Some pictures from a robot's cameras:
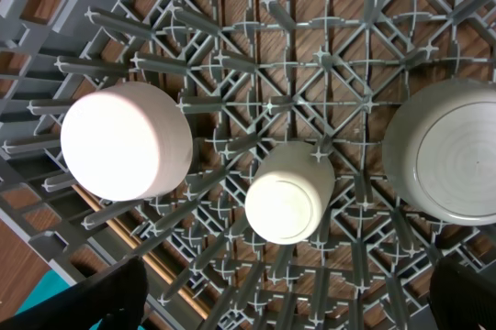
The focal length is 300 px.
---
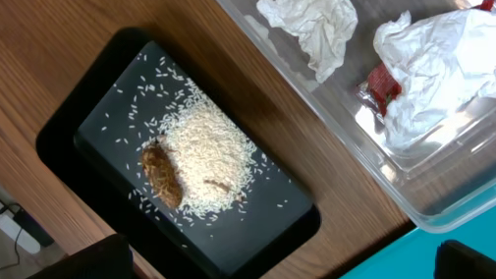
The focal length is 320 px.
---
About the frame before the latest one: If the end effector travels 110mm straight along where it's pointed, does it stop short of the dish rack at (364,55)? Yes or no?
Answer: Yes
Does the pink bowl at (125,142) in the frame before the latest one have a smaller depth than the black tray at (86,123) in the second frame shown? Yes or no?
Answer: Yes
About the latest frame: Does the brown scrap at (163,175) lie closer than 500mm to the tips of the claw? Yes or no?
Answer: Yes
